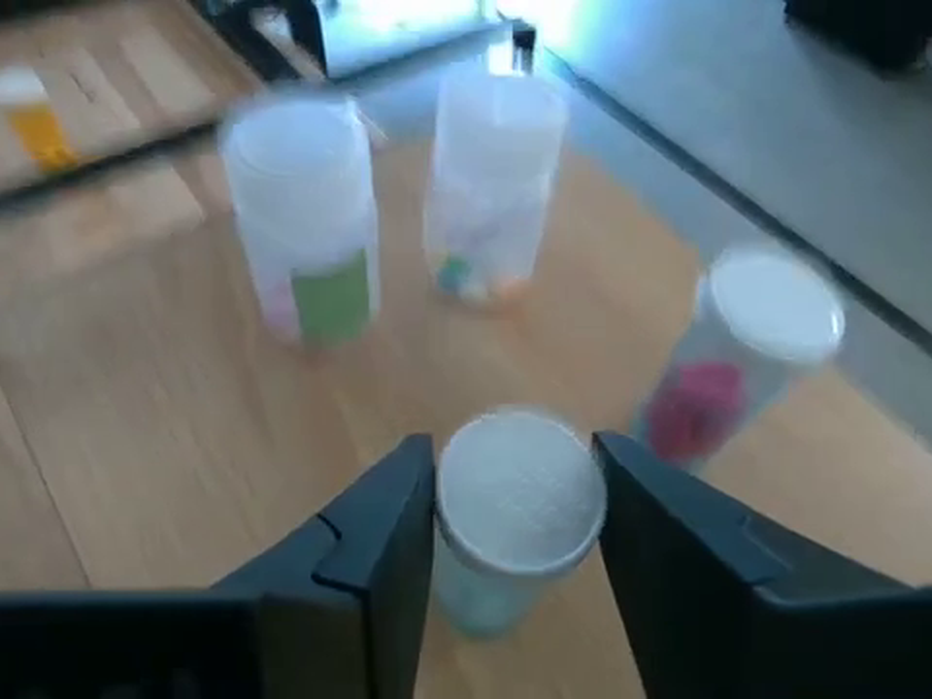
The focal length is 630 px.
Question: Starting at the camera, which would the arm touch after the longer straight move, the yellow bottle at (16,88) or the white cap at (775,301)?
Answer: The yellow bottle

Question: If you cut out the white cap at (775,301) and the yellow bottle at (16,88) and pasted them in a row keeping their left-to-right order, which would be leftmost, the white cap at (775,301) or the yellow bottle at (16,88)?
Answer: The yellow bottle

Question: In a horizontally mirrored copy of this shot, the white cap at (775,301) sits on which side of the yellow bottle at (16,88), left or right?
Answer: Left

Question: With image rows numbered from the top starting at zero, is the row number of the white cap at (775,301) larger than that of the yellow bottle at (16,88)?
Answer: Yes

